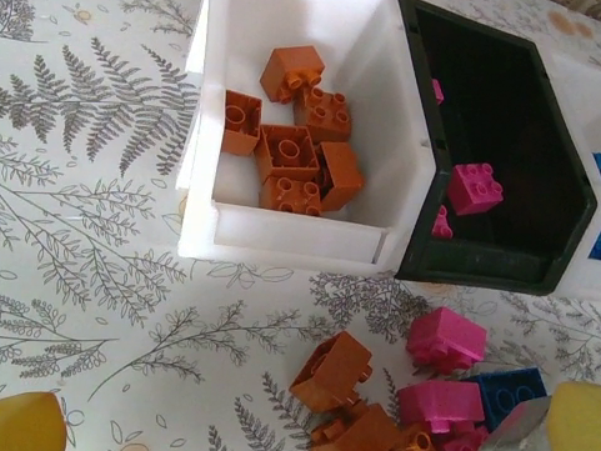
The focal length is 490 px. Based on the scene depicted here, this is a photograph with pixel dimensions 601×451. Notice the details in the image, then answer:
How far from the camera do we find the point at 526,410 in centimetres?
17.8

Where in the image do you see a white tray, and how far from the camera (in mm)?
(220, 224), 231 mm

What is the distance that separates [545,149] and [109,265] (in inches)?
11.15

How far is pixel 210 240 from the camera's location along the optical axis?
0.759ft

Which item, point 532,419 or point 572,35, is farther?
point 572,35

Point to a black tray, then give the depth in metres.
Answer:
(492, 271), 0.296 metres

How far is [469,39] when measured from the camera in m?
0.343

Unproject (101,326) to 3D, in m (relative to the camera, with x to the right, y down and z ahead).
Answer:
(-0.094, 0.048, 0.228)

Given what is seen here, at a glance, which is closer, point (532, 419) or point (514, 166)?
point (532, 419)

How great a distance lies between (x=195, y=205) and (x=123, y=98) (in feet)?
0.373

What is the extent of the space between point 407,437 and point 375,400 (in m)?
0.029

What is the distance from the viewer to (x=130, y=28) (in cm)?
32.0

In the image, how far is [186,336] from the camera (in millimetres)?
242

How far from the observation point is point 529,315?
342 millimetres

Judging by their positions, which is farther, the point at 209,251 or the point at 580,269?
the point at 580,269

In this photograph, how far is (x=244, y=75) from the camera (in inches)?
13.21

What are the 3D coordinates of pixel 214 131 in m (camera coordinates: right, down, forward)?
(-0.037, -0.041, 0.212)

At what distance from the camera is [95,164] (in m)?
0.266
